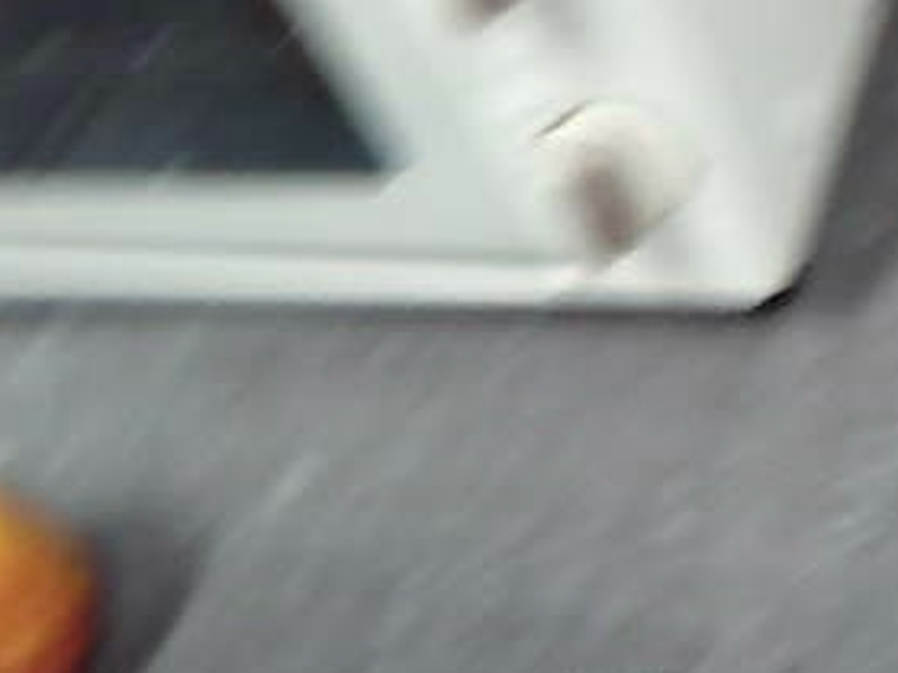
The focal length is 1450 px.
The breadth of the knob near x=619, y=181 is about 29 mm.
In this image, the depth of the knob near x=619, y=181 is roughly 348 mm.
